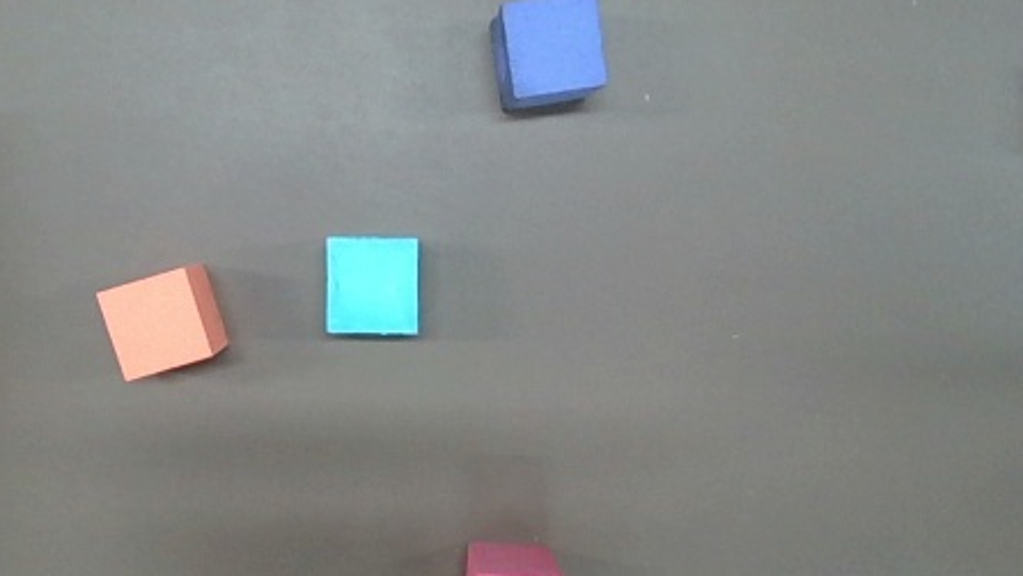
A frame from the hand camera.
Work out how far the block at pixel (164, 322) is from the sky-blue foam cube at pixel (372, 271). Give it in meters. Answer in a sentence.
A straight line from the block at pixel (164, 322) to the sky-blue foam cube at pixel (372, 271) would be 0.137m long.
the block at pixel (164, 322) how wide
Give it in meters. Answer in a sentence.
The breadth of the block at pixel (164, 322) is about 0.071m.
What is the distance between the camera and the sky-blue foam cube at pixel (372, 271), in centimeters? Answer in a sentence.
The sky-blue foam cube at pixel (372, 271) lies at roughly 56.5cm from the camera.
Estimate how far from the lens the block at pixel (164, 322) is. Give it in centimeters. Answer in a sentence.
Seen from the camera, the block at pixel (164, 322) lies at a depth of 56.7cm.
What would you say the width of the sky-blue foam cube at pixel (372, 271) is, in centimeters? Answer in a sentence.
Side to side, the width of the sky-blue foam cube at pixel (372, 271) is about 5.7cm.
